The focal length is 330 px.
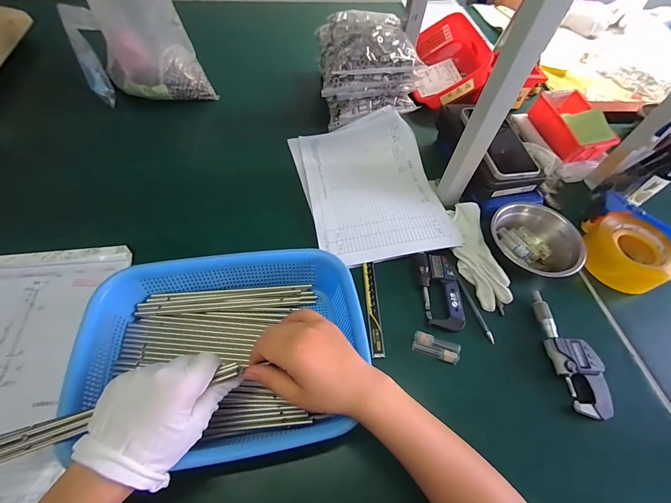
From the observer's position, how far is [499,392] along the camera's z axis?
39.9 cm

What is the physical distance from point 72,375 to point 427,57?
85.6 cm

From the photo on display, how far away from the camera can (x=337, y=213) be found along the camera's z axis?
0.51 m

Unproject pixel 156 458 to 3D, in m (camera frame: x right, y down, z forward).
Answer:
(-0.137, 0.159, 0.252)

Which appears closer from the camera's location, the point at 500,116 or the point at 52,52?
the point at 500,116

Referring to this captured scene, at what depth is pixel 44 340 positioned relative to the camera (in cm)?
37.9

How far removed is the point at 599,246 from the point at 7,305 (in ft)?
2.57

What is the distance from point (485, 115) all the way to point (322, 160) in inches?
10.73

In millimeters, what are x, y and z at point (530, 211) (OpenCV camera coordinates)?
(285, -59, 480)

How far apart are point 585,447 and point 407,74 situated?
580mm

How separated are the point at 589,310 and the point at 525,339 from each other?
11.3 centimetres

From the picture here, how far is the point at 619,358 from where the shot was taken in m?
0.42

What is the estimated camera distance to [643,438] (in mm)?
369

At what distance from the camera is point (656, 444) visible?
0.36 meters

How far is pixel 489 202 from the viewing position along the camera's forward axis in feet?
1.71

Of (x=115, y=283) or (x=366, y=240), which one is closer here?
(x=115, y=283)

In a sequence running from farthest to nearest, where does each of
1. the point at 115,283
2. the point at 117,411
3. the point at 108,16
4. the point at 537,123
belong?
the point at 537,123 > the point at 108,16 > the point at 115,283 > the point at 117,411

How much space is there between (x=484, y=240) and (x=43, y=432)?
553mm

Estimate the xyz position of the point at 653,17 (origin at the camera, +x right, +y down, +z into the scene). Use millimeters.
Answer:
(969, -713, 1000)

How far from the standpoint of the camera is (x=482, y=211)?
1.712ft

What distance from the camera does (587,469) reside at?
354mm

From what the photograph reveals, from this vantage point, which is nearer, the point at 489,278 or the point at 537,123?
the point at 489,278

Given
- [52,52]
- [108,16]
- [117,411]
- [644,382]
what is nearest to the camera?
[117,411]
